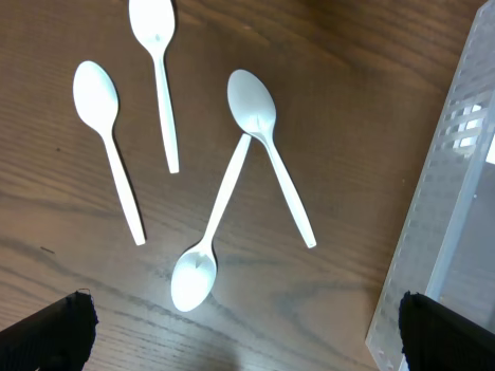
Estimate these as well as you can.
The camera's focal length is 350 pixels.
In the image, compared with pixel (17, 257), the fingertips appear lower.
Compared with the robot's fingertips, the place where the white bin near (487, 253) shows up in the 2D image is higher.
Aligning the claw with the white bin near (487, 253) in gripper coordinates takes 22 centimetres right and 11 centimetres down.
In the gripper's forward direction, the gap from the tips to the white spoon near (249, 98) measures 23 centimetres.
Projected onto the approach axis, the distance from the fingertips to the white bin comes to 18 centimetres.
